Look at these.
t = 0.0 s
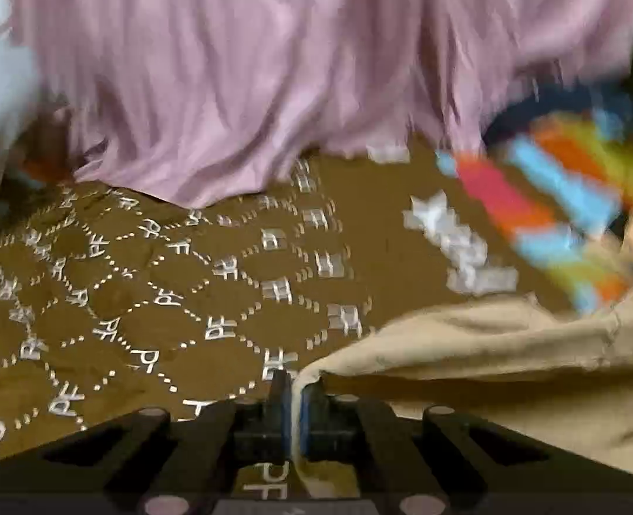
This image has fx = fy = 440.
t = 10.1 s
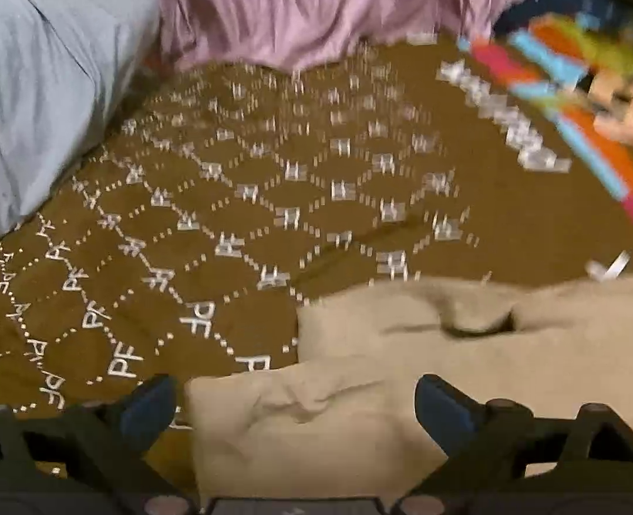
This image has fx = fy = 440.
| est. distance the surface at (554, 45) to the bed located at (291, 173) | 79.5 centimetres. |
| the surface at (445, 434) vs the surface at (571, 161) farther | The surface at (571, 161). |
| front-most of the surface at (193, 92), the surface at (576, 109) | The surface at (576, 109). |
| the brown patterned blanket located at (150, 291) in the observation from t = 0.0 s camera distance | 39.5 centimetres. |
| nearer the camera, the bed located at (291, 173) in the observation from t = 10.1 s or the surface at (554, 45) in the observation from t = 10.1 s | The bed located at (291, 173) in the observation from t = 10.1 s. |
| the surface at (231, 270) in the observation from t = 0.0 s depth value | 43.0 centimetres. |
